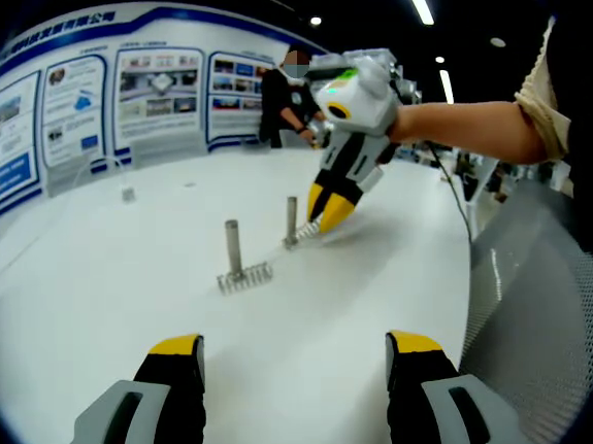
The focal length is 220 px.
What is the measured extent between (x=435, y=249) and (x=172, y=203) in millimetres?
474

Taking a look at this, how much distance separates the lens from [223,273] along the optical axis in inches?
8.20

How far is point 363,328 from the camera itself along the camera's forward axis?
154mm

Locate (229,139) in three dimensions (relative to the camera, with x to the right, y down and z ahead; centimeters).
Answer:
(-72.8, -91.4, 221.0)

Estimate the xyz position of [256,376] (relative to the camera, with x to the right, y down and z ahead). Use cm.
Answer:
(-2.5, 9.8, 11.2)

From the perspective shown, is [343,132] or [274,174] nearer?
[343,132]

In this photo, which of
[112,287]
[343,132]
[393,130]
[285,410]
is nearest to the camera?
[285,410]

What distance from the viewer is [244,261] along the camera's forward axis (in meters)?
0.23

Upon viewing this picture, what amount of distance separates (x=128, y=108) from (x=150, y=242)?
1975 millimetres

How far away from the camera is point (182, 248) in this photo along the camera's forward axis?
24.1cm

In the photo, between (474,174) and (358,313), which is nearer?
(358,313)

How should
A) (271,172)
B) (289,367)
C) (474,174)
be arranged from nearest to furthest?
(289,367)
(271,172)
(474,174)

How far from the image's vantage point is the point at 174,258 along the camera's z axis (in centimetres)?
22.3

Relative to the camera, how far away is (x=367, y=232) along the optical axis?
31.7 cm

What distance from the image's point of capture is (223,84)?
6.284 ft

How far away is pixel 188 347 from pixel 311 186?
0.23 meters

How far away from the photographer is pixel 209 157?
1.03 metres

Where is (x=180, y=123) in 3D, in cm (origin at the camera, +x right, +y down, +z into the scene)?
(-111.2, -98.2, 176.5)

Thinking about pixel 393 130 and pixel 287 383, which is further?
pixel 393 130

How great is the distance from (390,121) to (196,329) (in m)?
0.28

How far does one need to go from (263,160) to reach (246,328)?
84.3 centimetres

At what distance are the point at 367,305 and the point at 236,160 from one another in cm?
86.0

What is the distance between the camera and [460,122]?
0.21 m
